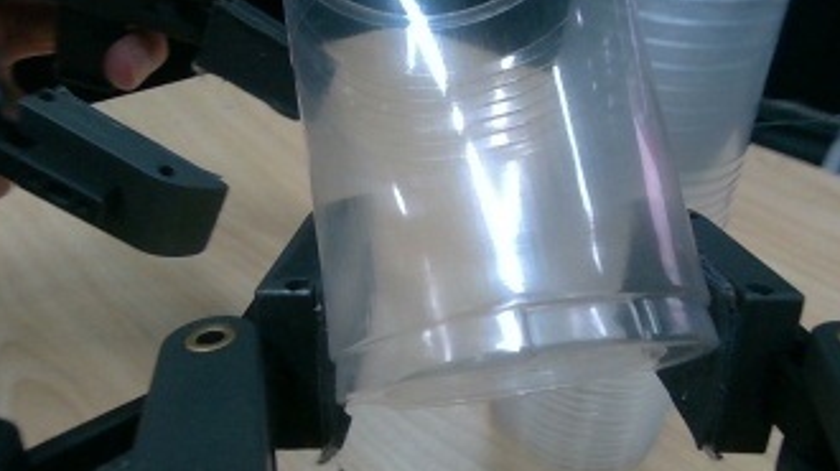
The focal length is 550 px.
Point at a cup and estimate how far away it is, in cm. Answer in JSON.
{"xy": [515, 281], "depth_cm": 6.5}
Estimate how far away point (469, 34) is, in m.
0.072
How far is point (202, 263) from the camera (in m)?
0.306
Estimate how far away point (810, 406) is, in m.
0.069
